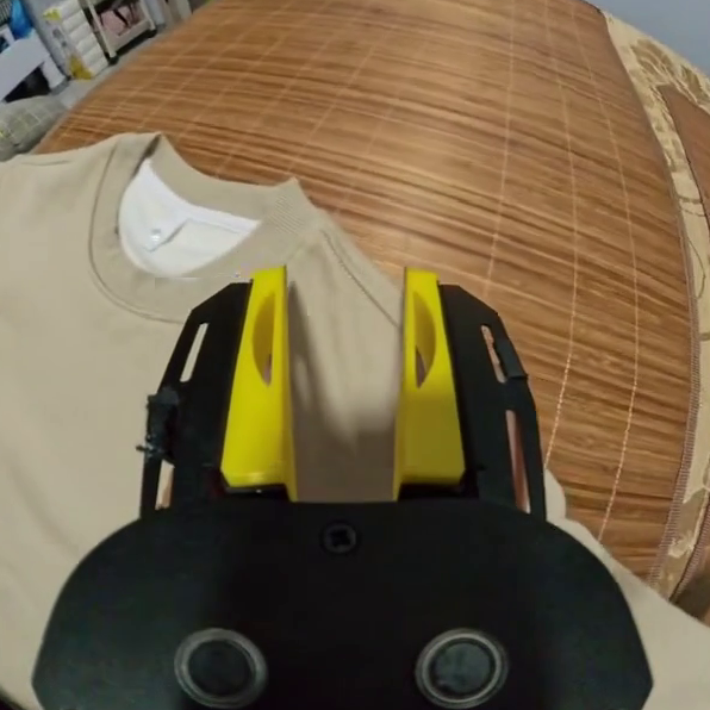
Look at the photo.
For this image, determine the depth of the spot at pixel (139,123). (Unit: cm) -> 27.0 cm
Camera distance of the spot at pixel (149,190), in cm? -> 24.1 cm
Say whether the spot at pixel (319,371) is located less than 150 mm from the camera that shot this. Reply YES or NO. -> NO
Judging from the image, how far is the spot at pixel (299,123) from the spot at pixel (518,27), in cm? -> 46.4 cm
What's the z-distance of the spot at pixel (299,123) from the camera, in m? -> 0.267 m
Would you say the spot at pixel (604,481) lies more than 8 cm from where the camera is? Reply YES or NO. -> YES
